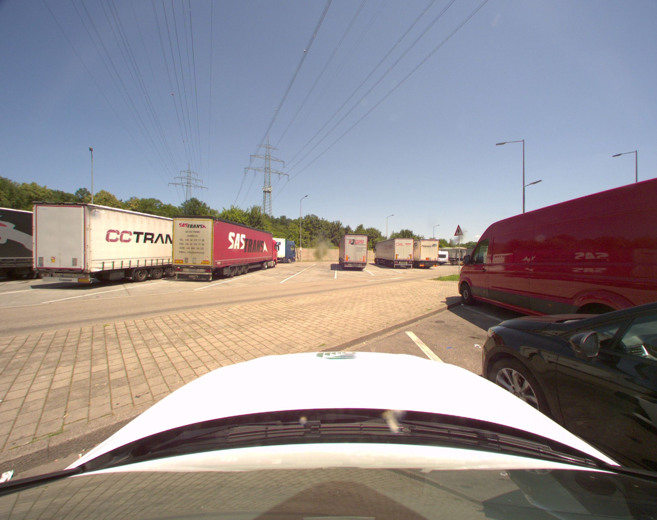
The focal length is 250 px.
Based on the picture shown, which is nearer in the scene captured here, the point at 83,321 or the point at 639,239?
the point at 639,239

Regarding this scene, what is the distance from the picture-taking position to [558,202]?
180 inches

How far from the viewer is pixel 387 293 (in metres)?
9.61

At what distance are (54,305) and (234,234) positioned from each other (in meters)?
10.5

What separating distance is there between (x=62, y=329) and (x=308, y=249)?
4612 centimetres

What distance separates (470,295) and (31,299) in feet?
52.5

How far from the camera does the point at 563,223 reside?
4.40 meters

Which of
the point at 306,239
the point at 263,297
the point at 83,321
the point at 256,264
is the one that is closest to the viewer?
the point at 83,321

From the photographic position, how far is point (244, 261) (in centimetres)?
2026

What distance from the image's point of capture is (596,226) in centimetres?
378

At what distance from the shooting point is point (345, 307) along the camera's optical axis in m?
7.06

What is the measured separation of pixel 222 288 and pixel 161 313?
6.67 metres

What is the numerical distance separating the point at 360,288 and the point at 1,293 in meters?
15.4

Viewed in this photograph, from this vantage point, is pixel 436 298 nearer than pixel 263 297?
Yes

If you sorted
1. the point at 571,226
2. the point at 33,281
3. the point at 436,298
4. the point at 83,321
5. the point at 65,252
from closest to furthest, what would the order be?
the point at 571,226 → the point at 83,321 → the point at 436,298 → the point at 65,252 → the point at 33,281

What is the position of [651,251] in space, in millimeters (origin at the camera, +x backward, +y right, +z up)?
(-3068, 3968, 88)

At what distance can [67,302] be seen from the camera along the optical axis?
899cm

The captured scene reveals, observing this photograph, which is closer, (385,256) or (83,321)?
(83,321)

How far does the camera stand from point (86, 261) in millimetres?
11467

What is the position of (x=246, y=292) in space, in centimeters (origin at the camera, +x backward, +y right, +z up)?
(-1100, -386, -151)

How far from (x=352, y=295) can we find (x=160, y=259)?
552 inches

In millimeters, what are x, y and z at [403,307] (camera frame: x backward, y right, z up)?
(-7069, 2039, -1397)

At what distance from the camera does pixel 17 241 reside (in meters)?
13.8
